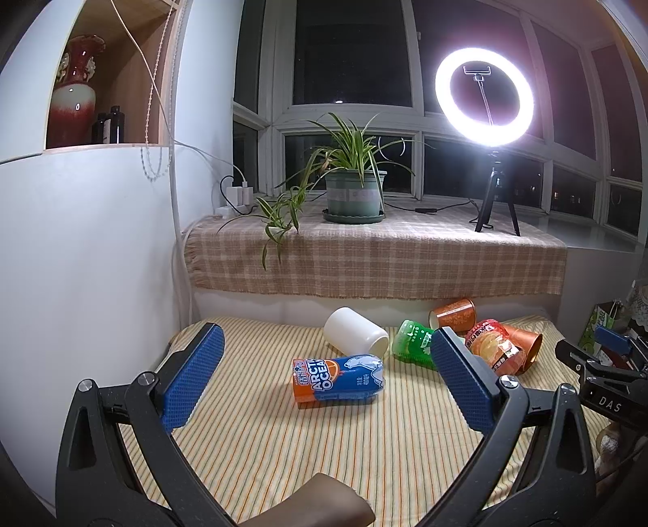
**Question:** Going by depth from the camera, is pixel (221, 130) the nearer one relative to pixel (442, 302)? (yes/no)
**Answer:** no

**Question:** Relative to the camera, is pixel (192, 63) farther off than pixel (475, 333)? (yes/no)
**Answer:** yes

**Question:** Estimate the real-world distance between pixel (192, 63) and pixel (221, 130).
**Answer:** 232 mm

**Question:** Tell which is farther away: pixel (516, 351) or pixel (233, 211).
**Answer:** pixel (233, 211)

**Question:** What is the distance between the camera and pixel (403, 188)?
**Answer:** 1136 mm

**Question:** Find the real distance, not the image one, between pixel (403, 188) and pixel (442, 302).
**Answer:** 807 mm

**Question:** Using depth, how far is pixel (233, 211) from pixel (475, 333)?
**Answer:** 608 mm

